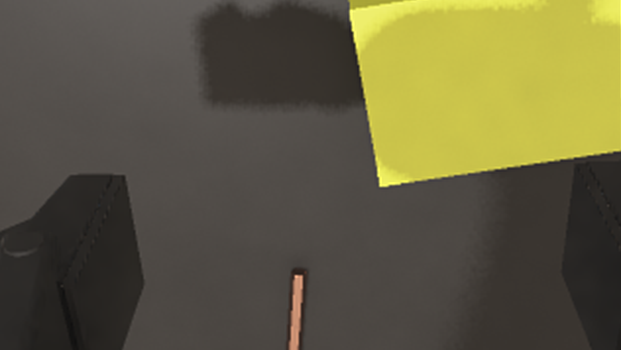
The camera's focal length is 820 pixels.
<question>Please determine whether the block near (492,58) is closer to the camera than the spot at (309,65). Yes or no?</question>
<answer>yes</answer>
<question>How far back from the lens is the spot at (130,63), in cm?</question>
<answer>23.9 cm</answer>
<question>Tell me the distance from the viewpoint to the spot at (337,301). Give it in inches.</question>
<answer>11.1 in</answer>
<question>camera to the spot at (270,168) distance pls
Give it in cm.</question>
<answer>25.5 cm</answer>
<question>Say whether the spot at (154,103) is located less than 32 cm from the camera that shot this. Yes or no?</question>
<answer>yes</answer>
